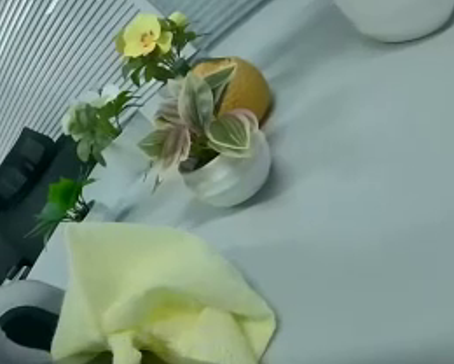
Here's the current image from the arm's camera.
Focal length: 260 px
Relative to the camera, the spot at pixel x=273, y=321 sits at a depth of 122 mm.
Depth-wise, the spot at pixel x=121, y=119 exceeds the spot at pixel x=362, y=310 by 268 mm.
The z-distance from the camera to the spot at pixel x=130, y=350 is 86 mm.
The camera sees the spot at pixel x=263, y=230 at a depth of 164 mm.
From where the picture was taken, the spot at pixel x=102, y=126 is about 329 mm away.
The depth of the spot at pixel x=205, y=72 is 239 mm.
